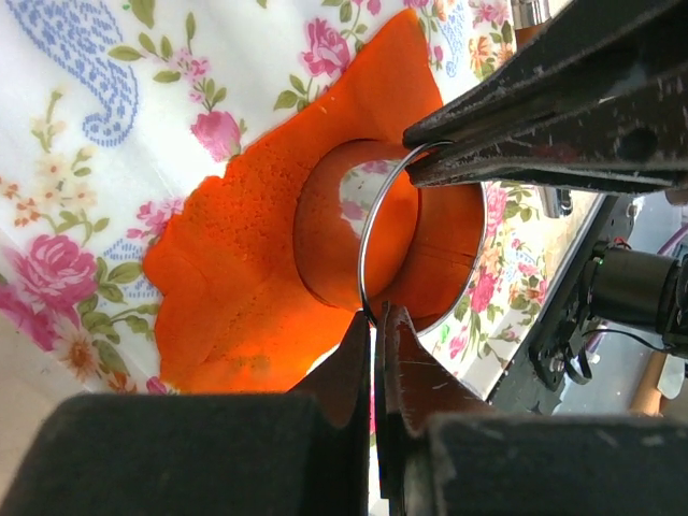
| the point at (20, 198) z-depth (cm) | 10.7 |
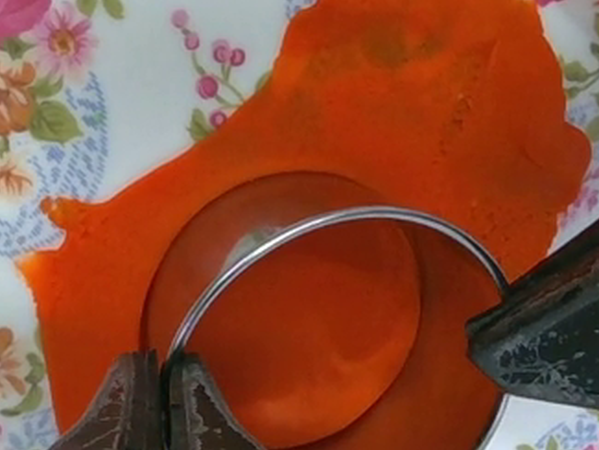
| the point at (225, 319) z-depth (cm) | 16.9 |
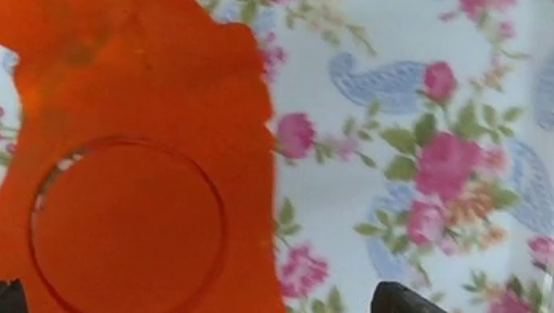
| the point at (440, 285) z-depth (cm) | 26.3 |
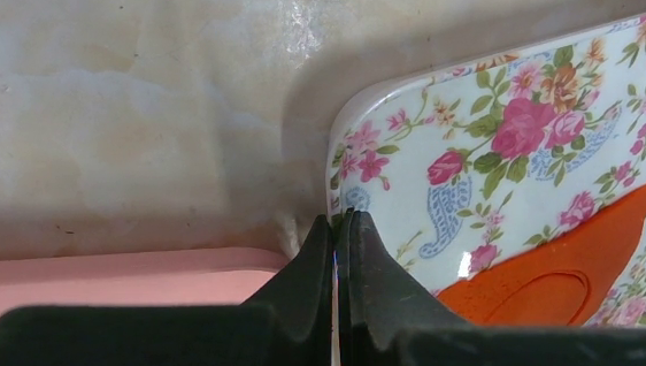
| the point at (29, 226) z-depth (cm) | 12.1 |
